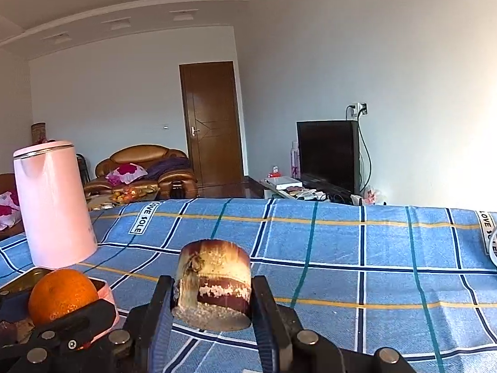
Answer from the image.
1. If a vertical line is drawn on the image halfway between the short brown cylinder at (212,287) and the orange at (62,291), is the orange at (62,291) to its left or right?
left
2. Looking through the back of a transparency of this image, is the short brown cylinder at (212,287) on the left or right of the orange at (62,291)?
left
3. As a diptych made by cutting this image in two, which panel omits the part of the blue checked cloth at (406,279), right or left?
left
